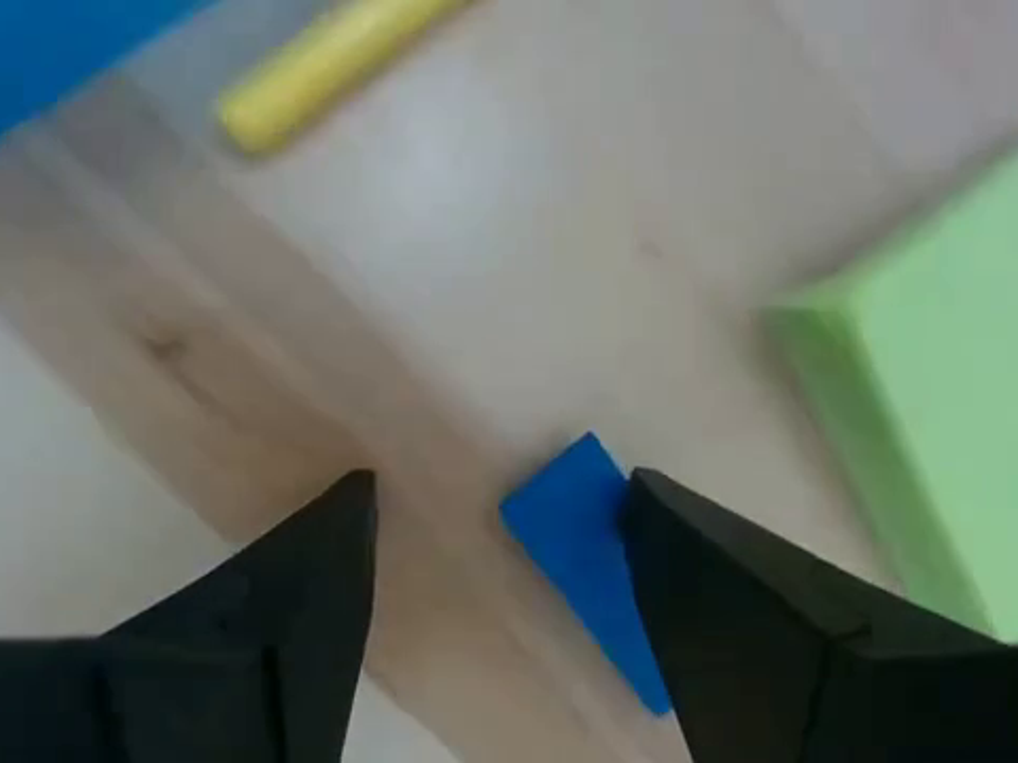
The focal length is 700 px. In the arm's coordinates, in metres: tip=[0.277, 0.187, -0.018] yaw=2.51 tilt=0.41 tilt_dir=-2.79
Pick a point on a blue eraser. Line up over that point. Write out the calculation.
Blue eraser: pixel (560, 511)
Where the gripper would land: (501, 506)
Offset right in the image ≈ 0.007 m
Offset up in the image ≈ 0.000 m
Image right, in the arm's axes = (cos(yaw), sin(yaw)) = (cos(2.51), sin(2.51)) = (-0.807, 0.590)
Image up, in the arm's axes = (-sin(yaw), cos(yaw)) = (-0.590, -0.807)
Move = offset right × image right + offset up × image up = 0.007 × (-0.807, 0.590) + 0.000 × (-0.590, -0.807) = (-0.006, 0.004) m
Target = tip + move = (0.277, 0.187) + (-0.006, 0.004) = (0.271, 0.191) m
Length of the move = √((-0.006)² + 0.004²) = 0.007 m
Lined up to begin with (within 0.02 m)? 0.007 < 0.02, so yes
